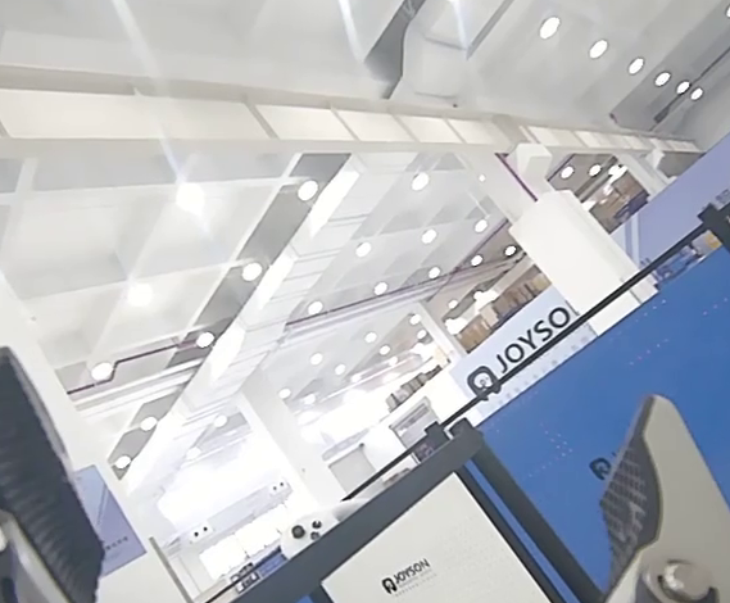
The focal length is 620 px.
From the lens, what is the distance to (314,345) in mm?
12207

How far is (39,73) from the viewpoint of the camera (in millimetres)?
6437

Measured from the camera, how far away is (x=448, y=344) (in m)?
12.69

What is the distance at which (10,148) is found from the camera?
578.0 cm

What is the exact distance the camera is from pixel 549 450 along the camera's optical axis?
8.741 feet

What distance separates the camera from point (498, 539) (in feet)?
9.15

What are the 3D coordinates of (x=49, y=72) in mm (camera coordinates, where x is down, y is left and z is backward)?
(-2451, 3357, -6517)

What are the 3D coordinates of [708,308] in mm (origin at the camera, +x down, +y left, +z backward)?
(28, -1217, -2244)

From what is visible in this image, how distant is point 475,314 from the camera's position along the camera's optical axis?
1287.7cm

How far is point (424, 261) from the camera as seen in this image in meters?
13.14

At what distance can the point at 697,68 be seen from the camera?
42.579ft
